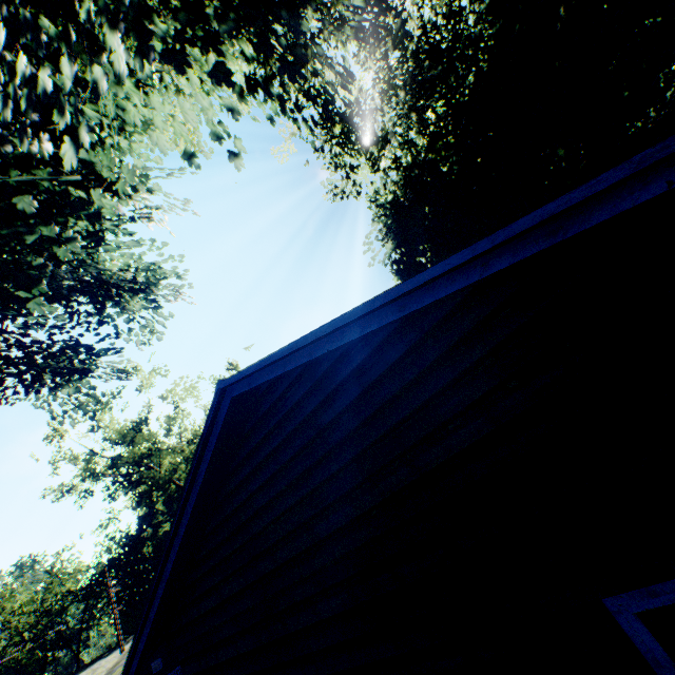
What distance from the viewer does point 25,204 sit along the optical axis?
10.6 metres

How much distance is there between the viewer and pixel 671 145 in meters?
1.54

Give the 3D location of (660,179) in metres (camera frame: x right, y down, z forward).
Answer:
(1.55, -0.76, 1.62)

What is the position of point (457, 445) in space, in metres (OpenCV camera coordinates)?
(0.99, 0.89, 2.78)

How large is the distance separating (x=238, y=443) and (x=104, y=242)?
16341 mm

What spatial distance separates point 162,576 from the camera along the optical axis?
519 centimetres

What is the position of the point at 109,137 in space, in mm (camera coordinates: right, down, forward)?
(-11618, -10169, 17172)

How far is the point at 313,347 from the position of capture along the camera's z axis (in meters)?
3.12

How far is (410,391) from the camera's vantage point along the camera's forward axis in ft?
10.0

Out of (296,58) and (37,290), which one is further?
(37,290)

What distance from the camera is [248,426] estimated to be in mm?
4648

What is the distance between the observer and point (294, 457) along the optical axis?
404cm

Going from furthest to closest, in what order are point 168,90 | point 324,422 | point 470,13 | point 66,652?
1. point 66,652
2. point 168,90
3. point 470,13
4. point 324,422

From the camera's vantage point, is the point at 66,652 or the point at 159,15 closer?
the point at 159,15

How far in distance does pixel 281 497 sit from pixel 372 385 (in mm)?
2046

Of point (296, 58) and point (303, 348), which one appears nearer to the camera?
point (303, 348)

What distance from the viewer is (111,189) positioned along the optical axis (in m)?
17.7

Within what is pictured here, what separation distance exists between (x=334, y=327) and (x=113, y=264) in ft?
78.1

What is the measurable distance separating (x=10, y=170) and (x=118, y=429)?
14.6 m

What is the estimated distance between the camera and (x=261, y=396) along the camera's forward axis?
4469 millimetres

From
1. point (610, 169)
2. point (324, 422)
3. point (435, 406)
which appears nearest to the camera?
point (610, 169)

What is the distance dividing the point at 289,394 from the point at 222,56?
15.0 ft

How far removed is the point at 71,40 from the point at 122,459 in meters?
23.0
